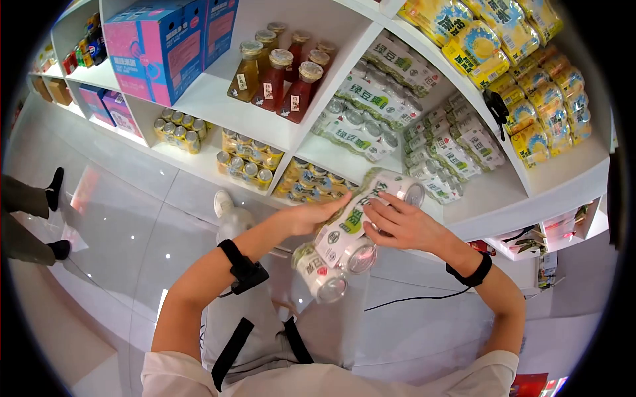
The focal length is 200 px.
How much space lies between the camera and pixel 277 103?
0.54 meters

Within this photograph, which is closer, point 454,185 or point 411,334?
point 454,185

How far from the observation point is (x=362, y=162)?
628 mm

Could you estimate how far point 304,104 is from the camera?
0.53 metres

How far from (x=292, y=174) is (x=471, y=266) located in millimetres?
599

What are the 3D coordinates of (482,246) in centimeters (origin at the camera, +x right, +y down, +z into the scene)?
(137.9, 38.2, 119.7)

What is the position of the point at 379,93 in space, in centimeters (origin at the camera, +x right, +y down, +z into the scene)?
(17.5, -28.0, 46.7)

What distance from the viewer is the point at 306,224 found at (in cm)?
35.2

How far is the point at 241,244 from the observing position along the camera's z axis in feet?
0.94

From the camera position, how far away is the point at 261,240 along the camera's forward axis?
30.3 centimetres

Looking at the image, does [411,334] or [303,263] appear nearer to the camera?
[303,263]

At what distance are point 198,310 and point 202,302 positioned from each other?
14mm

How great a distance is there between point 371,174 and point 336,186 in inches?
13.44

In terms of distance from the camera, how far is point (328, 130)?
0.56 meters

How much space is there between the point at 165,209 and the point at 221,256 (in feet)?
2.77

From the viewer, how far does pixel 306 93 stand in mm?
509

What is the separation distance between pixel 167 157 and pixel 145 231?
39.3 centimetres

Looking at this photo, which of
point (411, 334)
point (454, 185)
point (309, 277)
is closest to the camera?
point (309, 277)

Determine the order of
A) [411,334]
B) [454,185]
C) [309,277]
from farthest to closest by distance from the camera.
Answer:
[411,334]
[454,185]
[309,277]

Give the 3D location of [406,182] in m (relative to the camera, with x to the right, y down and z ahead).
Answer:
(0.147, -0.026, 0.297)

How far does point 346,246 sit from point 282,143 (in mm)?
354

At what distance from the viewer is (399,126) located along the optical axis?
0.54m
